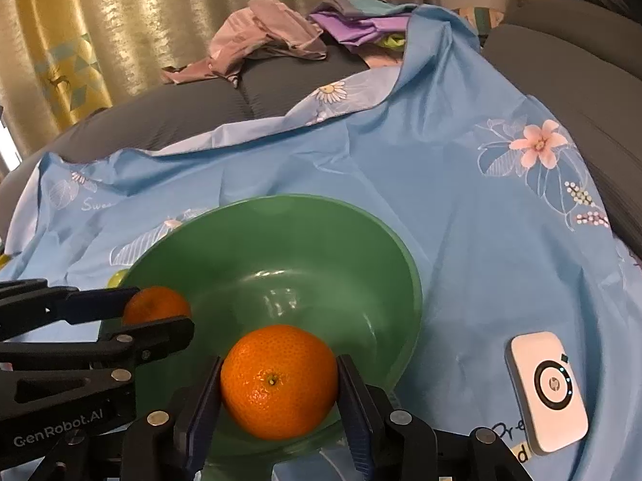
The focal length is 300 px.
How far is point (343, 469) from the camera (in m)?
0.155
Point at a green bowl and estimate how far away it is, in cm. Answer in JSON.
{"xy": [318, 265], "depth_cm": 25.8}
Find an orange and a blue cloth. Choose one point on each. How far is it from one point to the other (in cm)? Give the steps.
Orange: pixel (280, 373), depth ~ 9.5 cm
Blue cloth: pixel (512, 245), depth ~ 25.7 cm
Offset across the image ~ 27.4 cm
Depth offset = 25.7 - 9.5 = 16.2 cm
Straight-line distance = sqrt(offset across the image**2 + depth offset**2) = sqrt(27.4**2 + 16.2**2) = 31.8 cm
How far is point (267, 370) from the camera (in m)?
0.096
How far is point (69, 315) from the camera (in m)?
0.133
